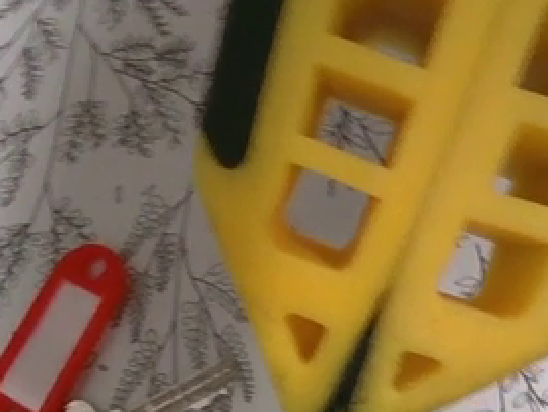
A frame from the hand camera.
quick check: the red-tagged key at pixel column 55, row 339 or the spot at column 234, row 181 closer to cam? spot at column 234, row 181
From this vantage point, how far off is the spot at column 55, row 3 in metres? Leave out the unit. 0.231
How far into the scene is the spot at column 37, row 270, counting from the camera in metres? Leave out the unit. 0.201
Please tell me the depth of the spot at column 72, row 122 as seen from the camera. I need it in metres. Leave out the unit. 0.215
